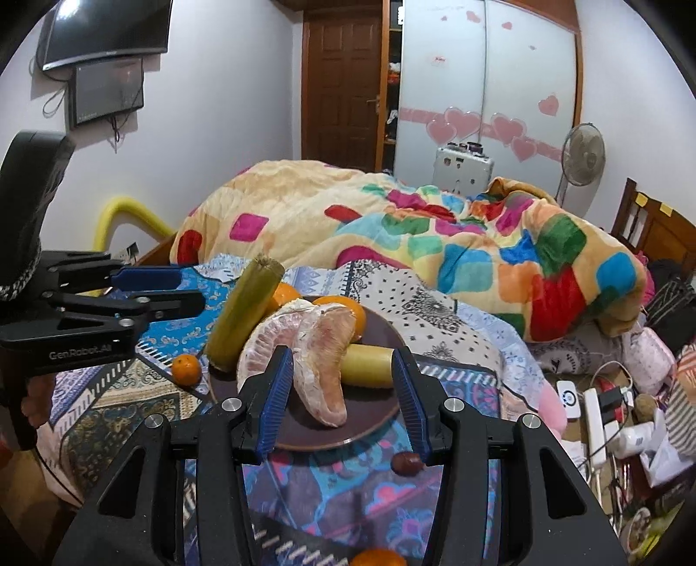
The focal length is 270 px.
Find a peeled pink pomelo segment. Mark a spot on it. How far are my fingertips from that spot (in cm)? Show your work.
Where the fingertips would meet: at (342, 363), depth ≈ 12.9 cm
Peeled pink pomelo segment: at (327, 329), depth ≈ 21.6 cm
Ahead = object depth − fingertip depth = 21.6 − 12.9 = 8.7 cm
Right of the fingertips ≈ -1.2 cm
Down from the fingertips ≈ -0.4 cm
Distance = √(ahead² + right² + down²) = √(8.7² + (-1.2)² + (-0.4)²) = 8.8 cm
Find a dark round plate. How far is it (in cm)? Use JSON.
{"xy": [370, 407], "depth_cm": 21.5}
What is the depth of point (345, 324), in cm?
22.6
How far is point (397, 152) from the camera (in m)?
1.821
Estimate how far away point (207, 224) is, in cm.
67.7
